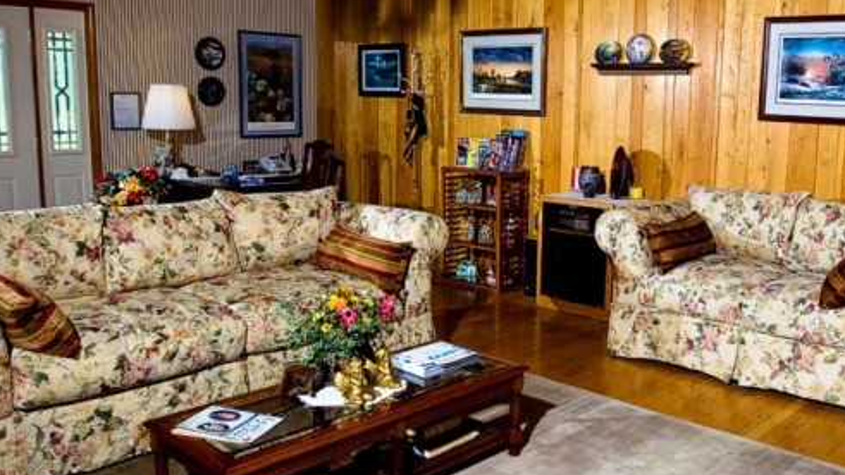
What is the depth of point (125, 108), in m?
6.781
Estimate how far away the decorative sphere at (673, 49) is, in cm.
537.1
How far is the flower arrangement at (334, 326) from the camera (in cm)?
286.7
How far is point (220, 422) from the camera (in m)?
2.650
